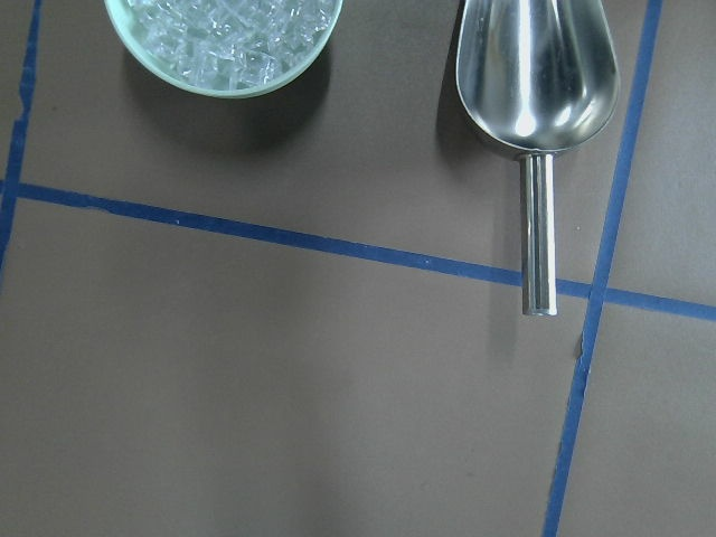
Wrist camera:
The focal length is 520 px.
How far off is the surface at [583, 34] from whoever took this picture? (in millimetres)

318 millimetres

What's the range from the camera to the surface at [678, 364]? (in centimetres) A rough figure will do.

36 centimetres

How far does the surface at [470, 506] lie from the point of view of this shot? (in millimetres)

358 millimetres

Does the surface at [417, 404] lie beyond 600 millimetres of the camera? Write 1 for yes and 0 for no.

0

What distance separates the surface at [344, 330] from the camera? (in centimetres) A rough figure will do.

35 centimetres

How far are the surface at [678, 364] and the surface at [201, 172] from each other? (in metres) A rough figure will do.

0.35 metres

